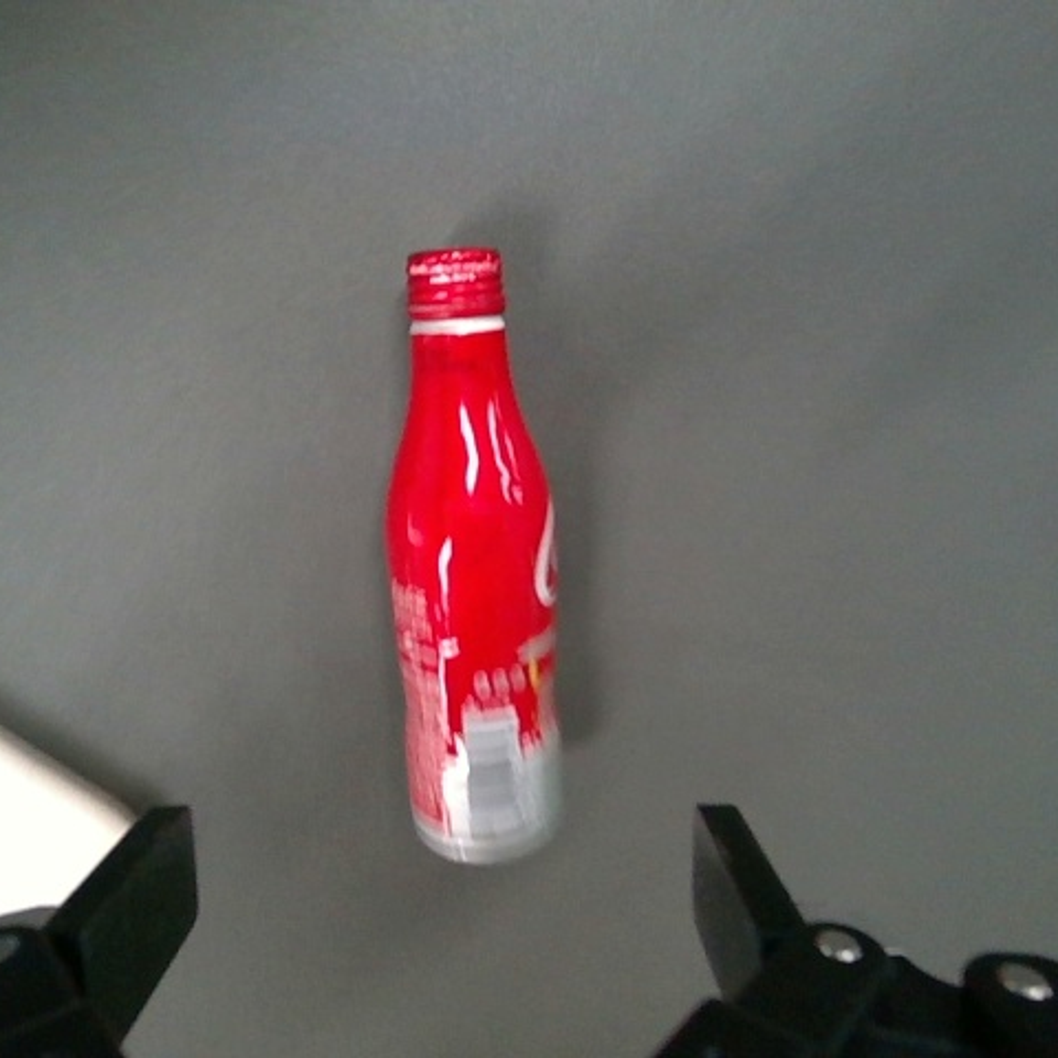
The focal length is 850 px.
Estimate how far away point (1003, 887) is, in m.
0.347
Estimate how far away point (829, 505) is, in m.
0.292
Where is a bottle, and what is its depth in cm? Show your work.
Pixel: (474, 596)
Opposite edges: (452, 251), (490, 862)
Size in the image = √((490 − 452)² + (862 − 251)²) = 612 px
True size ≈ 17.8 cm
Depth = focal length × true size ÷ size in the image = 850 × 17.8 ÷ 612 = 24.7 cm
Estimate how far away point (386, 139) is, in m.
0.248
